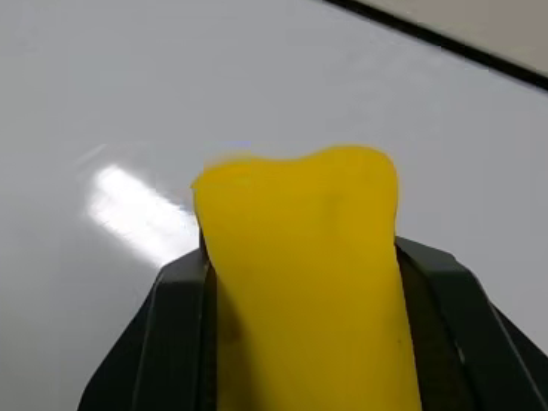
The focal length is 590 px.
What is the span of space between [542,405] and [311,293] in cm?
3.5

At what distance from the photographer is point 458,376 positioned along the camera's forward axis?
0.069 meters

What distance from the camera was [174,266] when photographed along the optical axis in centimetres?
9.3

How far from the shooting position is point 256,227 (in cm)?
9.5

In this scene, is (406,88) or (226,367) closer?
(226,367)

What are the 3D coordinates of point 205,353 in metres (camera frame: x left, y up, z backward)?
(0.009, -0.019, -0.073)

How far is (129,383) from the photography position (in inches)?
2.62

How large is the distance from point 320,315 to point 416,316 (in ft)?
0.045

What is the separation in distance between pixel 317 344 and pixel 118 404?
0.032 metres

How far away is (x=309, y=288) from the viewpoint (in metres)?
0.090

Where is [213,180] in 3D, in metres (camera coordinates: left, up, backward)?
(0.011, 0.004, -0.100)

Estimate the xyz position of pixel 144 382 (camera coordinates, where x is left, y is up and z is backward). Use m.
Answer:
(0.015, -0.020, -0.065)

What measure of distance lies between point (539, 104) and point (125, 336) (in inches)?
4.49

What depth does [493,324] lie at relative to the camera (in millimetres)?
75

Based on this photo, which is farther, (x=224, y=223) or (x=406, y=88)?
(x=406, y=88)

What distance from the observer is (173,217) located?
0.479ft

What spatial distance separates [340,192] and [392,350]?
0.091 feet

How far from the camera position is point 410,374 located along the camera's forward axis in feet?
0.272

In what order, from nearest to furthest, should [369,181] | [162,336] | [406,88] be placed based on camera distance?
[162,336]
[369,181]
[406,88]

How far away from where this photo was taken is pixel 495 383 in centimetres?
6.6

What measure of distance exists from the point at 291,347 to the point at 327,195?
27 mm

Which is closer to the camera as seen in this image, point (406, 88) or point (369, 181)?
point (369, 181)

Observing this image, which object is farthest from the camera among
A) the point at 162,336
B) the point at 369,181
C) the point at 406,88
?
the point at 406,88
